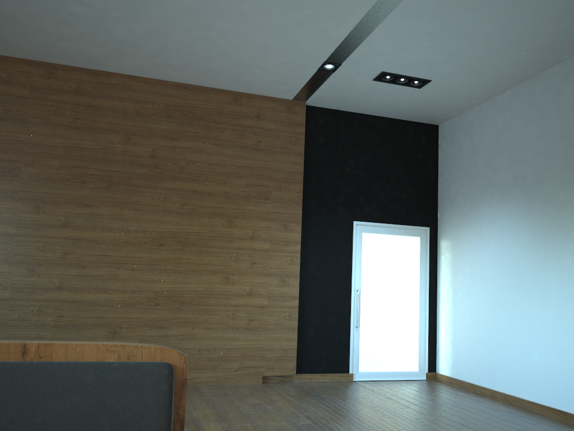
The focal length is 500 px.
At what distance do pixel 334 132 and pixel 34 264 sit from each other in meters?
4.13

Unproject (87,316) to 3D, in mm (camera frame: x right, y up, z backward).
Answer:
(-2286, -897, -5696)

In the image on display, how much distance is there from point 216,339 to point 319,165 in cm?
269

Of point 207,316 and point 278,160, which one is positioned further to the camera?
point 278,160

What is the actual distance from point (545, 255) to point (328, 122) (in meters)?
3.23

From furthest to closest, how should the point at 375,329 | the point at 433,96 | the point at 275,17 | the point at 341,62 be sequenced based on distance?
the point at 375,329 → the point at 433,96 → the point at 341,62 → the point at 275,17

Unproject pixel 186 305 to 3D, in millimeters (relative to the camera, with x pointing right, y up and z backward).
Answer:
(-1221, -807, -6028)

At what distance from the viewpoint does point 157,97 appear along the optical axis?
6139 millimetres

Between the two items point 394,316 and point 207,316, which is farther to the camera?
point 394,316

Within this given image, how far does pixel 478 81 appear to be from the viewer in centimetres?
585

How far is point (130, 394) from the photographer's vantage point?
26.0 inches

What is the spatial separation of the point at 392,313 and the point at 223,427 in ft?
11.2

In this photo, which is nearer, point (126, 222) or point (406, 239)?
point (126, 222)

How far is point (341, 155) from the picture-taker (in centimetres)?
691

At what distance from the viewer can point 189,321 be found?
603 centimetres

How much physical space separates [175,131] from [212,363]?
2.90 meters

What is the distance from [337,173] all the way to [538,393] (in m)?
3.59

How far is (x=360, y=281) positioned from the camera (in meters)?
6.84

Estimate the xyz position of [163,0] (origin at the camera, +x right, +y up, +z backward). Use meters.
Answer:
(-1.10, 2.12, -4.43)

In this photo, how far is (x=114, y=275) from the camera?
582 cm

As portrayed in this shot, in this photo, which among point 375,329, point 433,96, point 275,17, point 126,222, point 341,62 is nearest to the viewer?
point 275,17

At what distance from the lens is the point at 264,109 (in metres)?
6.53

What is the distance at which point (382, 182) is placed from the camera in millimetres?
7058
